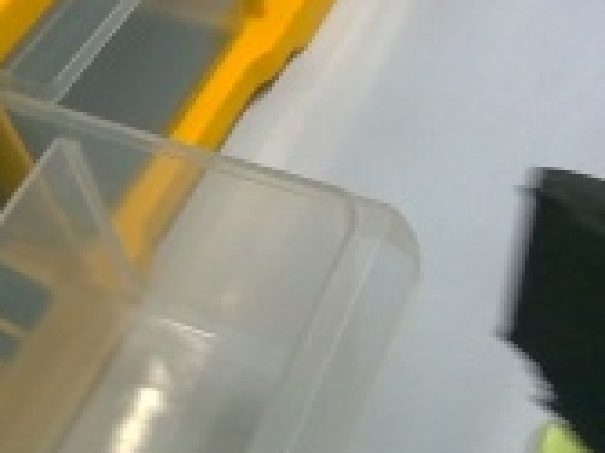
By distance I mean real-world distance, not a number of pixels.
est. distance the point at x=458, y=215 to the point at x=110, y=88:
12 cm
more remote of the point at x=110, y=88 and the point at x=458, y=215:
The point at x=458, y=215
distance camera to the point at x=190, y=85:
27 cm
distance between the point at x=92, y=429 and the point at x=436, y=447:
10 cm
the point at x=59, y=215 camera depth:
17 cm
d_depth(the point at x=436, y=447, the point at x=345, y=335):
9 cm
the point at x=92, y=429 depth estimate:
23 cm
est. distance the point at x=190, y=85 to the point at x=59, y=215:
10 cm
